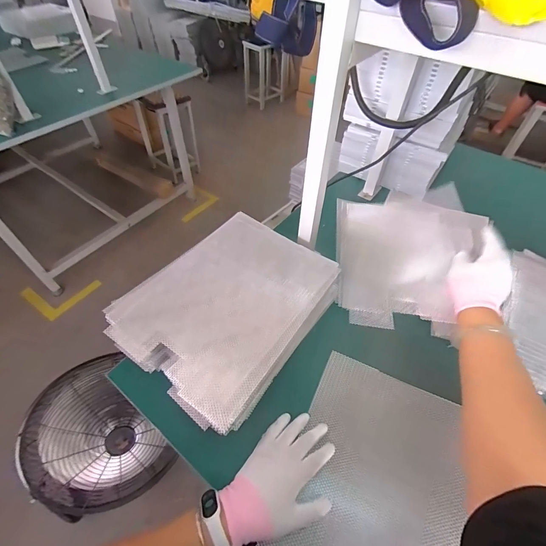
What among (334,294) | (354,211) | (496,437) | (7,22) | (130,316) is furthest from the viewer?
(7,22)

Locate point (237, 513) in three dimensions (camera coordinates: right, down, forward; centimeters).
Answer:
(-4.4, 30.0, 38.0)

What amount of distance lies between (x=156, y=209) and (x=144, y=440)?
1245 millimetres

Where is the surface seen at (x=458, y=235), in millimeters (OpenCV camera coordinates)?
(429, -88, 708)

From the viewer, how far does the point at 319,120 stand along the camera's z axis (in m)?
0.444

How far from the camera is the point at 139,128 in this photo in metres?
1.874

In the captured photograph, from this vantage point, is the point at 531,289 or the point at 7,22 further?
the point at 7,22

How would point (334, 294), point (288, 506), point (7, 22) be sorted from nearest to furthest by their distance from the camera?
point (288, 506), point (334, 294), point (7, 22)

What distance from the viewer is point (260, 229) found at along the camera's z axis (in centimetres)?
62.6

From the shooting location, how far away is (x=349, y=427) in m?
0.507

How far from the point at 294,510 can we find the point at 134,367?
1.073 feet

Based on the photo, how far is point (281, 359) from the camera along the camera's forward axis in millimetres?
535

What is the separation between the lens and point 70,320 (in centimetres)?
148.4

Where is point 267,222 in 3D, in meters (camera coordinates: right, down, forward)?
(-0.021, -0.198, 1.203)

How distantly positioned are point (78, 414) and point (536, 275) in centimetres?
117.1

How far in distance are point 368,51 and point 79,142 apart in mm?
2043

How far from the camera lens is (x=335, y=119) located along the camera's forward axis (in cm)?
44.5

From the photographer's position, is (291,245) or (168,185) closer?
(291,245)

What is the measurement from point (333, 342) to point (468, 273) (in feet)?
0.820

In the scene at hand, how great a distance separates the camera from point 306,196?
553mm

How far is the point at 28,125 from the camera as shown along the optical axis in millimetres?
1032

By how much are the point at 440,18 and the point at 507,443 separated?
1.455ft

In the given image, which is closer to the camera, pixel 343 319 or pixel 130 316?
pixel 130 316
